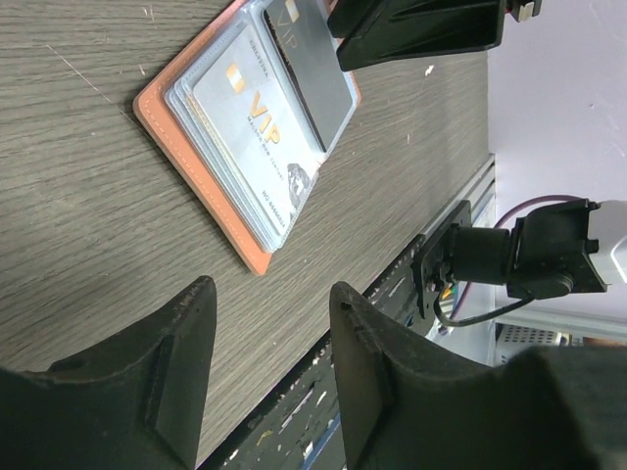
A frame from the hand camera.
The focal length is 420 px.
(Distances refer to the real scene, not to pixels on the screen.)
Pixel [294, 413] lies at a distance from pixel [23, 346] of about 17.5 centimeters.
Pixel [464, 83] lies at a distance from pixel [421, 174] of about 19.4 centimeters.
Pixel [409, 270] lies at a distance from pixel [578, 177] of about 42.8 centimeters.
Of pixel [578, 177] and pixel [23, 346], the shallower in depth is pixel [23, 346].
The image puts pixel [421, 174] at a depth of 43.4 centimeters.
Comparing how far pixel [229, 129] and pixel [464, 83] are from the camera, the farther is pixel [464, 83].
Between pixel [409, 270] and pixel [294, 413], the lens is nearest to pixel [294, 413].
